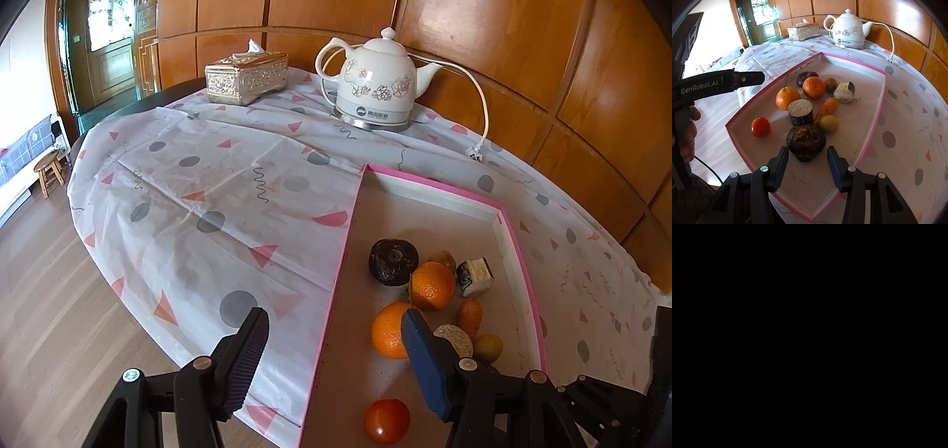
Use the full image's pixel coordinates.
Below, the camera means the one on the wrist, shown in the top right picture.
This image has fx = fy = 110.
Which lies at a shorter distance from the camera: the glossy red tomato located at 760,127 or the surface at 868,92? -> the glossy red tomato located at 760,127
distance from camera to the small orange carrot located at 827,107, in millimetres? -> approximately 150 millimetres
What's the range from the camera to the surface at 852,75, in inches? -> approximately 8.7 inches
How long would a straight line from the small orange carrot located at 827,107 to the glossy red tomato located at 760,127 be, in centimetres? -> approximately 10.0 centimetres
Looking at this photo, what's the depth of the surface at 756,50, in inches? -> approximately 19.0 inches
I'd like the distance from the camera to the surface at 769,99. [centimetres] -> approximately 20.0 centimetres
